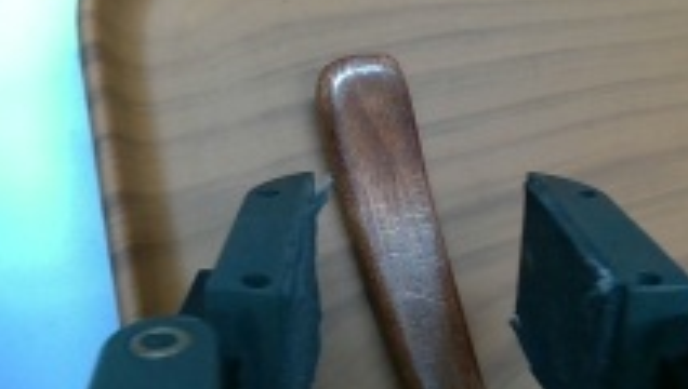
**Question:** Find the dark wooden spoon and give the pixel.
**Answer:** column 410, row 267

